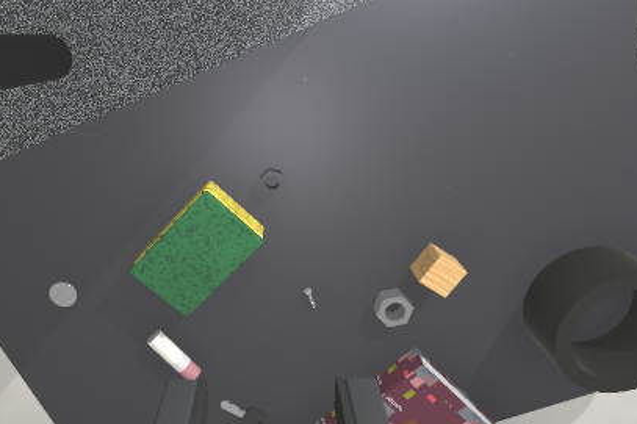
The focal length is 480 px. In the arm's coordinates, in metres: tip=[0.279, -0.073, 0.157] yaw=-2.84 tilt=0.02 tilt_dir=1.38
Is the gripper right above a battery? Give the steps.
Battery: at (174, 355)
Where the gripper would land: (272, 163)
Error right in the picture ≈ -0.081 m
Error up in the picture ≈ -0.159 m
Picture right, in the arm's axes = (cos(yaw), sin(yaw)) = (cos(-2.84), sin(-2.84)) = (-0.955, -0.297)
Picture up, in the arm's axes = (-sin(yaw), cos(yaw)) = (0.297, -0.955)
Move = error right × picture right + error up × picture up = -0.081 × (-0.955, -0.297) + (-0.159) × (0.297, -0.955) = (0.030, 0.176) m
New position = tip + move = (0.279, -0.073) + (0.030, 0.176) = (0.309, 0.103) m
Length of the move = √(0.030² + 0.176²) = 0.179 m
Lined up (within 0.02 m)? 0.179 ≥ 0.02, so no
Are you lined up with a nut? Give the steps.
Nut: at (271, 188)
Where the gripper would land: (272, 163)
Error right in the picture ≈ 0.000 m
Error up in the picture ≈ -0.018 m
Picture right, in the arm's axes = (cos(yaw), sin(yaw)) = (cos(-2.84), sin(-2.84)) = (-0.955, -0.297)
Picture up, in the arm's axes = (-sin(yaw), cos(yaw)) = (0.297, -0.955)
Move = error right × picture right + error up × picture up = 0.000 × (-0.955, -0.297) + (-0.018) × (0.297, -0.955) = (-0.005, 0.017) m
New position = tip + move = (0.279, -0.073) + (-0.005, 0.017) = (0.274, -0.056) m
Length of the move = √((-0.005)² + 0.017²) = 0.018 m
Lined up (within 0.02 m)? 0.018 < 0.02, so yes
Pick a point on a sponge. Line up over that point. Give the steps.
Sponge: at (197, 249)
Where the gripper would land: (272, 163)
Error right in the picture ≈ -0.053 m
Error up in the picture ≈ -0.056 m
Picture right, in the arm's axes = (cos(yaw), sin(yaw)) = (cos(-2.84), sin(-2.84)) = (-0.955, -0.297)
Picture up, in the arm's axes = (-sin(yaw), cos(yaw)) = (0.297, -0.955)
Move = error right × picture right + error up × picture up = -0.053 × (-0.955, -0.297) + (-0.056) × (0.297, -0.955) = (0.034, 0.069) m
New position = tip + move = (0.279, -0.073) + (0.034, 0.069) = (0.313, -0.004) m
Length of the move = √(0.034² + 0.069²) = 0.077 m
Lined up before moving (within 0.02 m)? 0.077 ≥ 0.02, so no
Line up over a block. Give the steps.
Block: at (437, 269)
Where the gripper would land: (272, 163)
Error right in the picture ≈ 0.121 m
Error up in the picture ≈ -0.075 m
Picture right, in the arm's axes = (cos(yaw), sin(yaw)) = (cos(-2.84), sin(-2.84)) = (-0.955, -0.297)
Picture up, in the arm's axes = (-sin(yaw), cos(yaw)) = (0.297, -0.955)
Move = error right × picture right + error up × picture up = 0.121 × (-0.955, -0.297) + (-0.075) × (0.297, -0.955) = (-0.138, 0.036) m
New position = tip + move = (0.279, -0.073) + (-0.138, 0.036) = (0.141, -0.037) m
Length of the move = √((-0.138)² + 0.036²) = 0.143 m
Lined up before moving (within 0.02 m)? 0.143 ≥ 0.02, so no
